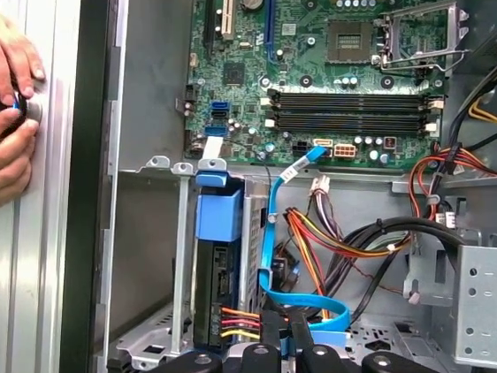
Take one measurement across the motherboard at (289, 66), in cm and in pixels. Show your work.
Physical span ≈ 24.0 cm
Opposite edges: (189, 61), (444, 74)
Span in pixels = √((444 - 189)² + (74 - 61)²) = 255 px
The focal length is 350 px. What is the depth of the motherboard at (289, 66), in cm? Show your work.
Distance from the camera = focal length · physical span / span in pixels = 350 · 24.0 / 255 = 32.9 cm
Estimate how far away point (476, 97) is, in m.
0.290
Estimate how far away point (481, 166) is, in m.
0.268
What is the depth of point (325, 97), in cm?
32.4
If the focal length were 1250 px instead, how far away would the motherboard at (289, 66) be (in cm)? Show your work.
Distance from the camera = focal length · physical span / span in pixels = 1250 · 24.0 / 255 = 117.6 cm
